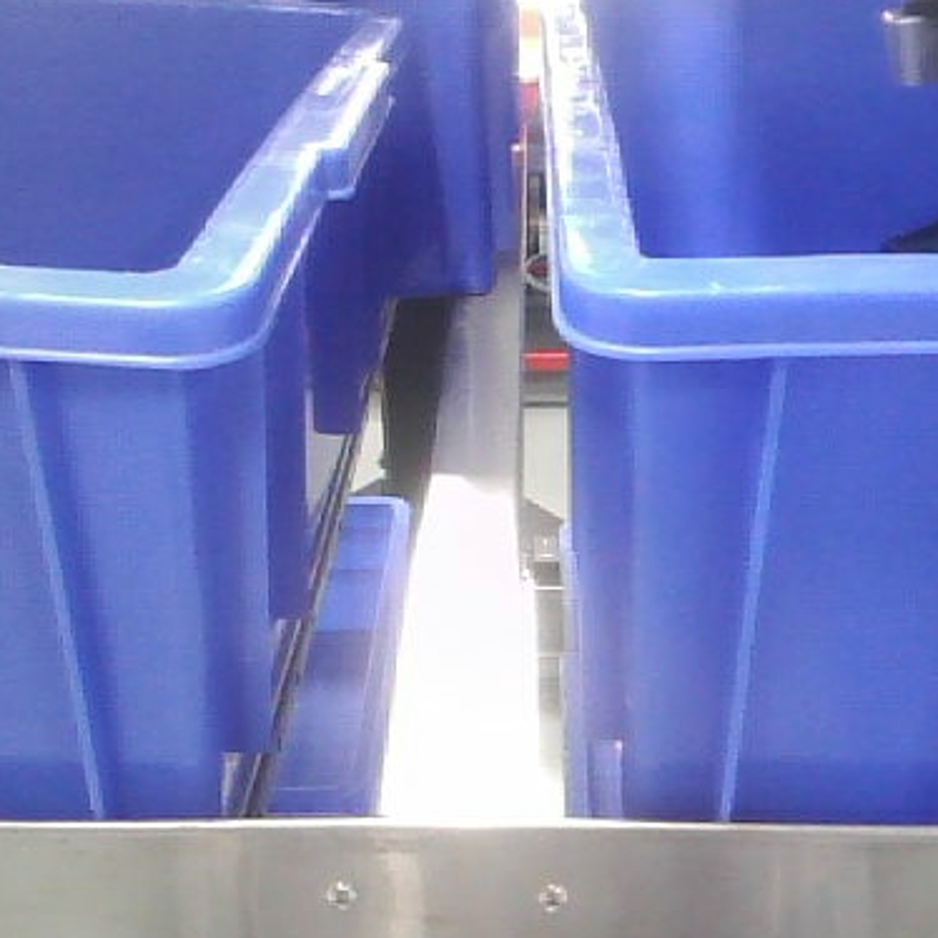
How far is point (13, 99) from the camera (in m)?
0.554
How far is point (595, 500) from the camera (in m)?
0.317
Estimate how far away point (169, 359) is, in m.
0.249
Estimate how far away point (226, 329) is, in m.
0.253
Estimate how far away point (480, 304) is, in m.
0.641
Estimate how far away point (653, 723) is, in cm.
31.8
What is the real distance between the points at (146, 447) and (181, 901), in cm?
13.3
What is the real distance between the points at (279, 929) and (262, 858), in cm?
2.8
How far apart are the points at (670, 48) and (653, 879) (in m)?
0.488
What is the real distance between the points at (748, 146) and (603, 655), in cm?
43.3
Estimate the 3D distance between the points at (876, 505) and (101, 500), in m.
0.178
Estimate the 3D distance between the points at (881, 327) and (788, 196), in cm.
48.3
